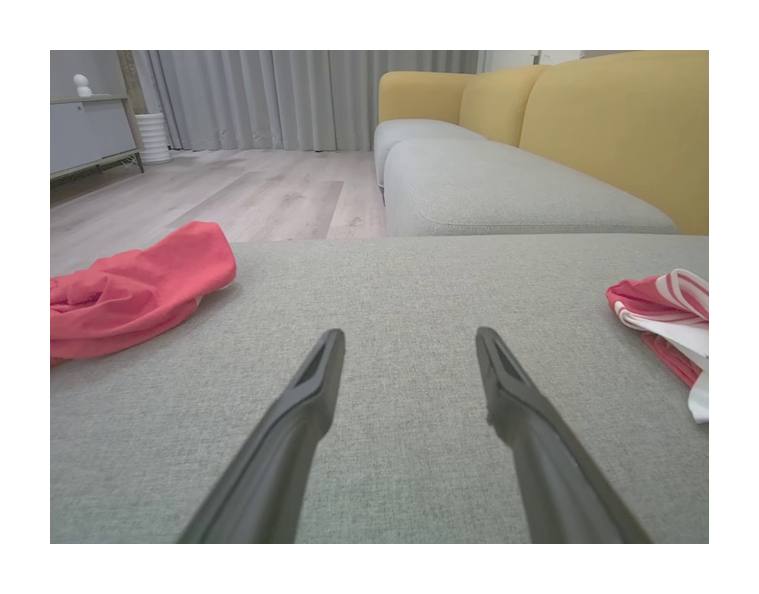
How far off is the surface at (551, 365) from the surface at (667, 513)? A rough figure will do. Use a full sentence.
As the crow flies, the surface at (667, 513) to the surface at (551, 365) is 95 mm.
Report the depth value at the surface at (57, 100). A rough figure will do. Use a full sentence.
The depth at the surface at (57, 100) is 1856 mm.
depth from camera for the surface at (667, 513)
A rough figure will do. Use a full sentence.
Seen from the camera, the surface at (667, 513) lies at a depth of 133 mm.
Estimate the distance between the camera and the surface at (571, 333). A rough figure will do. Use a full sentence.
The camera sees the surface at (571, 333) at a depth of 232 mm.
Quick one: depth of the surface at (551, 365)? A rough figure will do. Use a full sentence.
The range from the camera to the surface at (551, 365) is 208 mm.
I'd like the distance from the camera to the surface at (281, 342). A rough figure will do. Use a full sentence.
The estimated depth of the surface at (281, 342) from the camera is 239 mm.
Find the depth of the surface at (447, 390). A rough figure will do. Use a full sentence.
The distance between the lens and the surface at (447, 390) is 195 mm.
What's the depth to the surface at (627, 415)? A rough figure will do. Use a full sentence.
In camera coordinates, the surface at (627, 415) has a depth of 174 mm.
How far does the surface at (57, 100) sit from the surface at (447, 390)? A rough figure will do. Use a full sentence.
The surface at (447, 390) and the surface at (57, 100) sit about 2652 mm from each other.
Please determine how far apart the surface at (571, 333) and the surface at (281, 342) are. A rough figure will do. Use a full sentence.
The real-world distance between the surface at (571, 333) and the surface at (281, 342) is approximately 207 mm.
